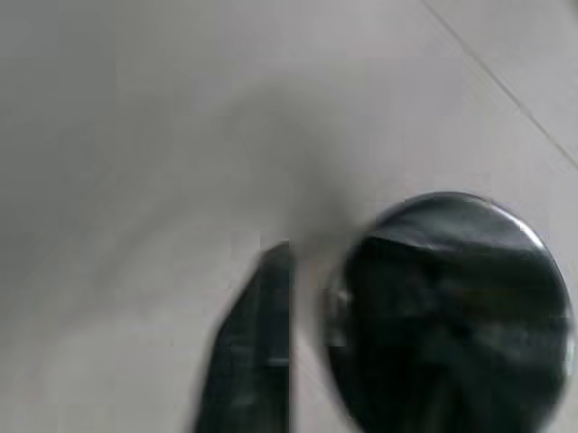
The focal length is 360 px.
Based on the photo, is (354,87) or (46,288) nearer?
(46,288)

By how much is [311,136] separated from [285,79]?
32 mm

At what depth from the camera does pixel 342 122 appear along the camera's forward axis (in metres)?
0.186

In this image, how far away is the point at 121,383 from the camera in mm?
128

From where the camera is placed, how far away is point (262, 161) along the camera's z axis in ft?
0.543

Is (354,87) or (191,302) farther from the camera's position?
(354,87)

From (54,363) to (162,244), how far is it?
0.055 metres

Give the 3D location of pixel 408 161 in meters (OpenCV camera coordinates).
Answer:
(0.067, -0.030, 0.194)

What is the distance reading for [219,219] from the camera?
0.153 metres

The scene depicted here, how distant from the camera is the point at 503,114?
23.5 centimetres

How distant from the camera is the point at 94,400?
4.90 inches

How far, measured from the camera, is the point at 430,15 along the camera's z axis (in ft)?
0.750

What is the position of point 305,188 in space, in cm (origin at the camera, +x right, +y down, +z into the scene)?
(1.0, -1.3, 17.0)

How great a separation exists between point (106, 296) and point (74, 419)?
4.2cm

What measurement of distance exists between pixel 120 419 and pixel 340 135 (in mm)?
156

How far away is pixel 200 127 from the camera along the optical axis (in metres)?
0.158

